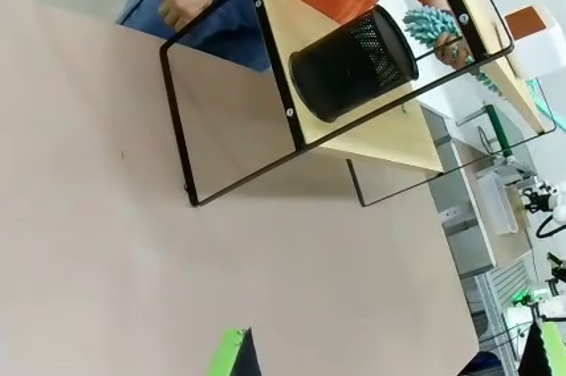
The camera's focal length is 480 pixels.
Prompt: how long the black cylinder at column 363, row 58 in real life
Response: 0.110 m

